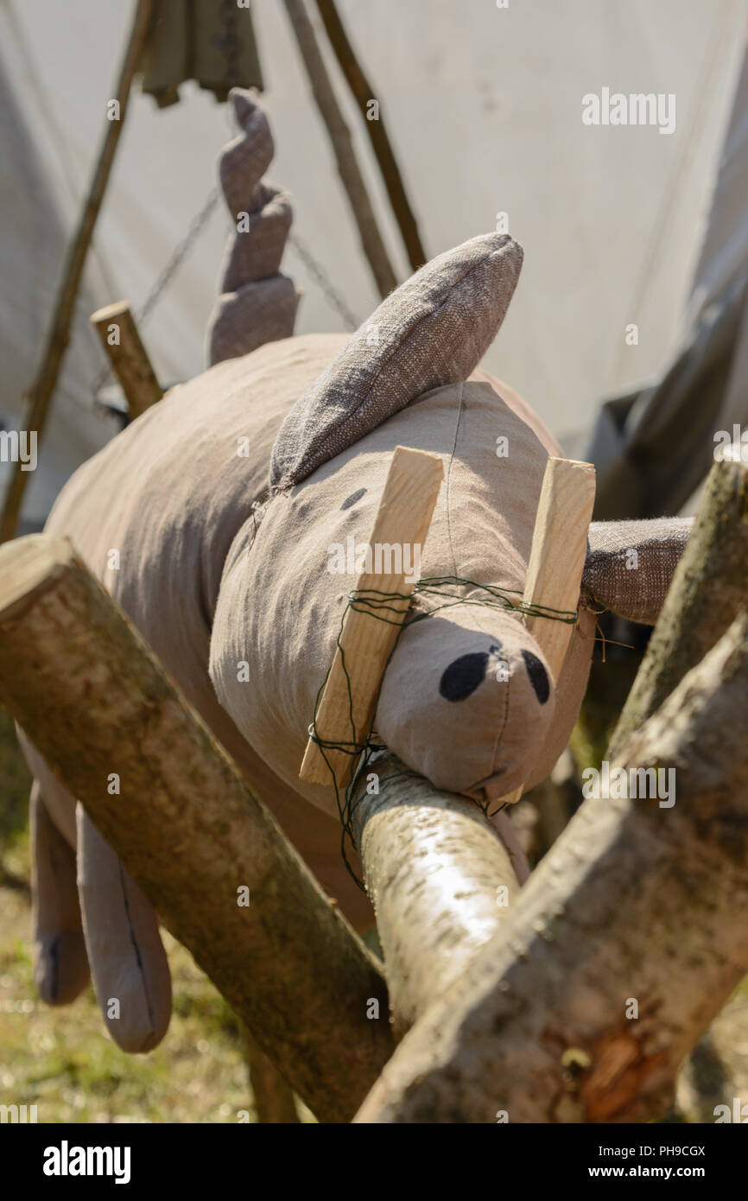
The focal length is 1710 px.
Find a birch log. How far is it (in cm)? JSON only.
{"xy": [428, 881], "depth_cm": 77.5}
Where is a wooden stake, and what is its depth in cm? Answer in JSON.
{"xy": [559, 561], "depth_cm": 91.2}
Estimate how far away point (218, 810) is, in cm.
88.1
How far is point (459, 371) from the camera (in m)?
1.09
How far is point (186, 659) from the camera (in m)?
1.17
